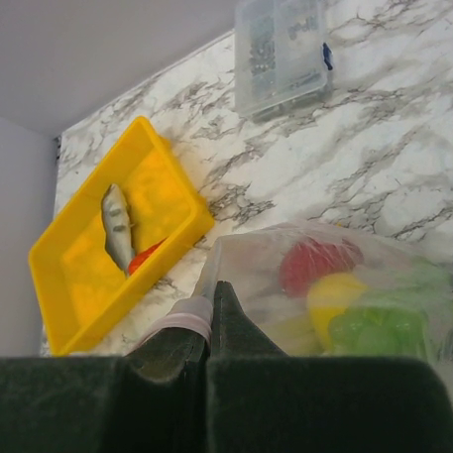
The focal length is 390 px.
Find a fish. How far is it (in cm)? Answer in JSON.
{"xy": [116, 222], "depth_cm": 66.2}
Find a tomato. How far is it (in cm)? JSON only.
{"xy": [143, 257], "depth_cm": 60.7}
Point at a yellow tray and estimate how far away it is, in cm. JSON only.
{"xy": [85, 294], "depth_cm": 72.7}
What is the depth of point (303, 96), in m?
0.527
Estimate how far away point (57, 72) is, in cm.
74.3
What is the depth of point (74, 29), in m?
0.647
